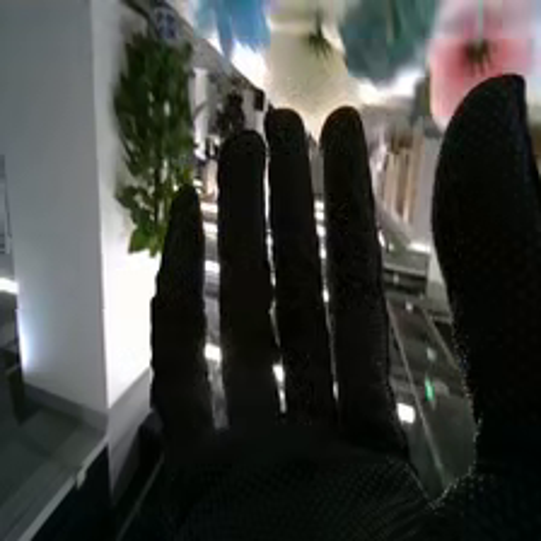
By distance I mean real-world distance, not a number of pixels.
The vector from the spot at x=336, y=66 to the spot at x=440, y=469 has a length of 3.44 metres.
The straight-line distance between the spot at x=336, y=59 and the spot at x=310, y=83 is 0.02 metres.
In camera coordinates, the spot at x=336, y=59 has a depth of 0.17 metres.
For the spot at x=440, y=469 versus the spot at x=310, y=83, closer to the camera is the spot at x=310, y=83.
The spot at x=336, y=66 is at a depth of 0.17 metres.
